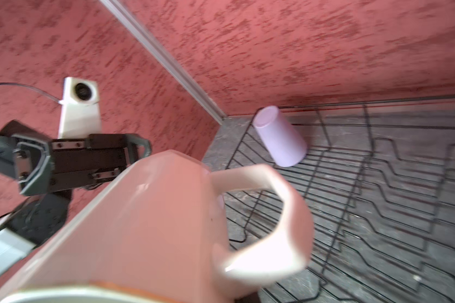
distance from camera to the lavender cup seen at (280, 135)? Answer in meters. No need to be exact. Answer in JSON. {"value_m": 0.39}
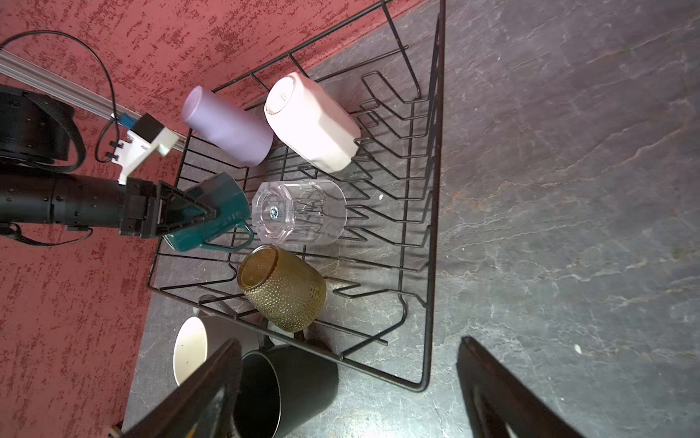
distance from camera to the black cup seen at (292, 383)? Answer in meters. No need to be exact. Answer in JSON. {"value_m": 0.25}
